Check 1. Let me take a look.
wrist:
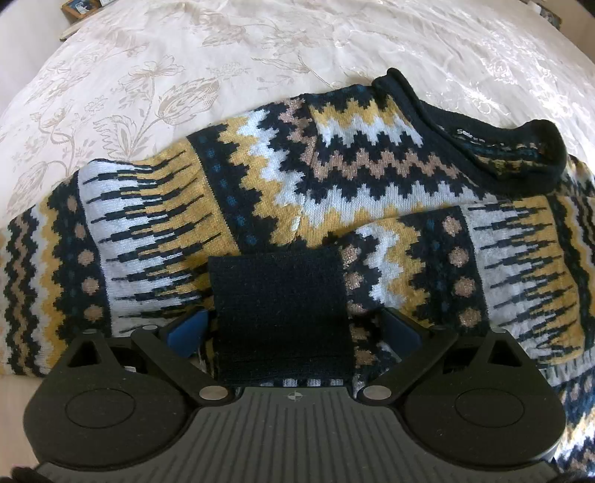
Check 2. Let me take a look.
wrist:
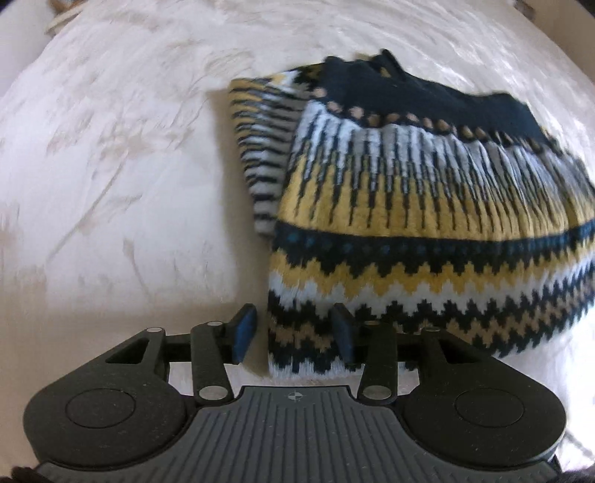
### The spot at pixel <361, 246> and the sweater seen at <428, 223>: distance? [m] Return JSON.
{"value_m": 0.046}

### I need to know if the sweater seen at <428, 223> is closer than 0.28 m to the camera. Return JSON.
{"value": true}

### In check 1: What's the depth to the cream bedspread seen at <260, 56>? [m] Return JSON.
{"value_m": 0.204}

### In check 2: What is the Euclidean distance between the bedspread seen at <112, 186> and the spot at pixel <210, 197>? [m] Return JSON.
{"value_m": 0.079}

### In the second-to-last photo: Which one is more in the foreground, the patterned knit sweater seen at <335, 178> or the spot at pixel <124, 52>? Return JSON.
{"value": "patterned knit sweater seen at <335, 178>"}

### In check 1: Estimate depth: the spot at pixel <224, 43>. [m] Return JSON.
{"value_m": 0.220}

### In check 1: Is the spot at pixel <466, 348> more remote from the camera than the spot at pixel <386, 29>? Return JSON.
{"value": false}

